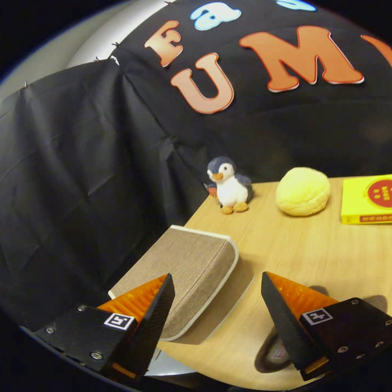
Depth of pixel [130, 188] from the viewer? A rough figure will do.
around 95 centimeters
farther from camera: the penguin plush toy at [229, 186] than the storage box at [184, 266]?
yes
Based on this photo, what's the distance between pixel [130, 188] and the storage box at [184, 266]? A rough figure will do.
around 75 centimeters
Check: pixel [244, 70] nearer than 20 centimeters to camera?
no
